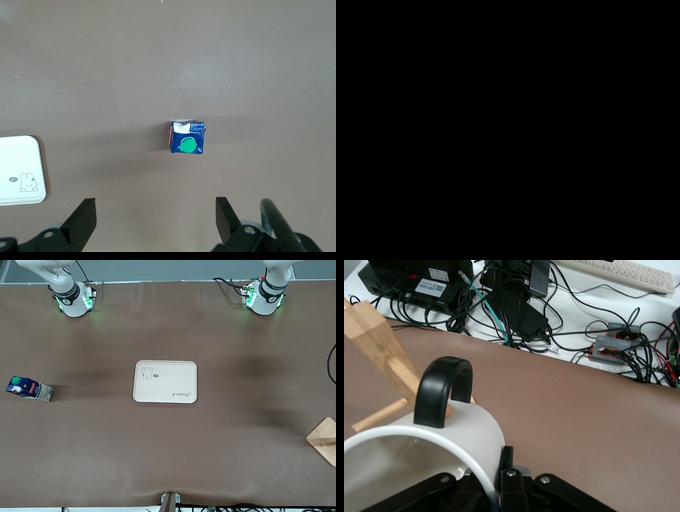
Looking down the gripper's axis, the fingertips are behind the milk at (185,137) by 25.6 cm.
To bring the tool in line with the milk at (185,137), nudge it right.
